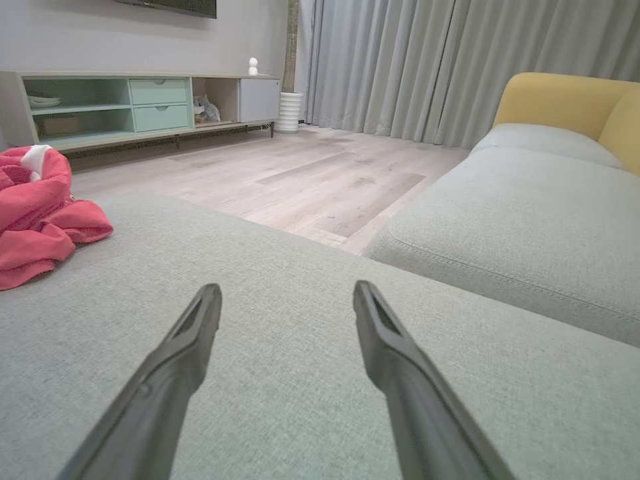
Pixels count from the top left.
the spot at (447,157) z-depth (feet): 9.5
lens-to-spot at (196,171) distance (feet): 6.4
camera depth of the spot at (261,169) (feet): 6.9
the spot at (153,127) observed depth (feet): 6.6
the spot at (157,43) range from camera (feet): 7.3
